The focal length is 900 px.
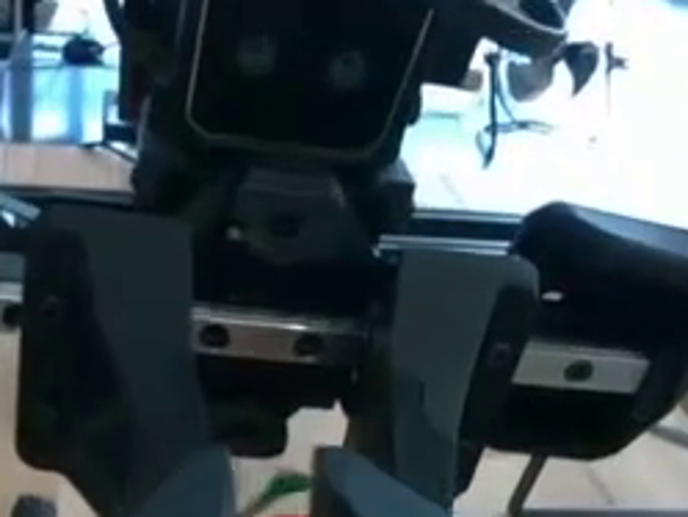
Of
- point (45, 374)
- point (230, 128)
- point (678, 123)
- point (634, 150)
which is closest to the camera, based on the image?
point (45, 374)

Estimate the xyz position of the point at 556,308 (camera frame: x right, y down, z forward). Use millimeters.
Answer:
(44, 11, 200)

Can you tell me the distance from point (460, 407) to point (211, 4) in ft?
0.28

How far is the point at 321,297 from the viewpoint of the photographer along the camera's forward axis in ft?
0.62

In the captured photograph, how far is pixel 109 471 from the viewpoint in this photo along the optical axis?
0.490 feet

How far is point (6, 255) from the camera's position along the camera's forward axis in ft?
0.59

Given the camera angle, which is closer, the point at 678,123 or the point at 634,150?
the point at 634,150

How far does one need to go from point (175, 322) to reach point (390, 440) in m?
0.04

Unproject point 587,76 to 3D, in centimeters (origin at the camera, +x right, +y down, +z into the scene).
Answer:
(80.4, -61.0, 329.4)

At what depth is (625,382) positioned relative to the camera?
20.4 cm

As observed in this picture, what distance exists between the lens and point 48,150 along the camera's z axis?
748mm

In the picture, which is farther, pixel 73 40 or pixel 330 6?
pixel 73 40

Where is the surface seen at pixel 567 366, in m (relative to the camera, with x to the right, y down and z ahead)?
(0.047, 0.024, 0.202)

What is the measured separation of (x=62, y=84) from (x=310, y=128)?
8.493ft

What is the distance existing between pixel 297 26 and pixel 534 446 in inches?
4.32

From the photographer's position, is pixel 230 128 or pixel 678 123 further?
pixel 678 123

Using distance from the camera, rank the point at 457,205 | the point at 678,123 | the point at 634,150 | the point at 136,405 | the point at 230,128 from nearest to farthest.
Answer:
the point at 136,405 → the point at 230,128 → the point at 457,205 → the point at 634,150 → the point at 678,123

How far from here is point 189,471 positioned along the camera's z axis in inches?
3.77

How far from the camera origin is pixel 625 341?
202 millimetres

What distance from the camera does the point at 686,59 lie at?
3970mm

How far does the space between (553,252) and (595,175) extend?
3021 mm

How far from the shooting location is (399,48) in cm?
18.3
